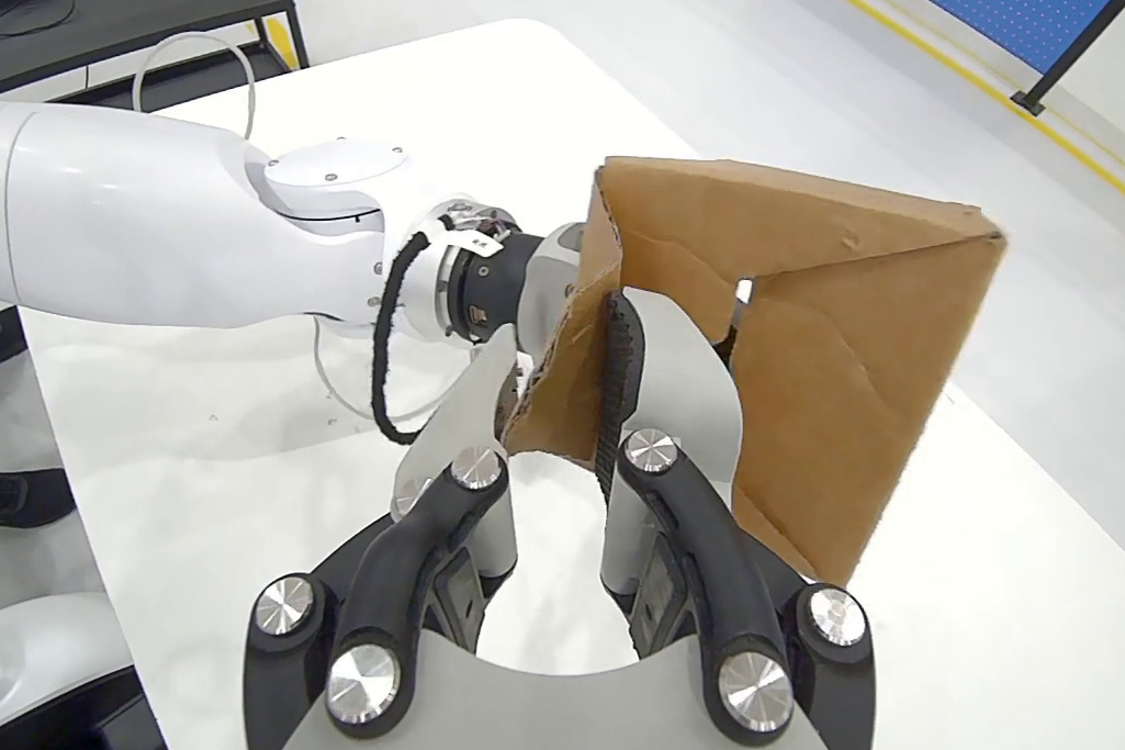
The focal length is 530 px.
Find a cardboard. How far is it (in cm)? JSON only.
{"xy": [868, 286], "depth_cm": 11.0}
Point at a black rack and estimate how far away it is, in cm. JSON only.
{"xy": [132, 3], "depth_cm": 109.7}
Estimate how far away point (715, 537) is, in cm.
7.2
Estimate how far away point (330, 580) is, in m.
0.078
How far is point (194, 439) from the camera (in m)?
0.341
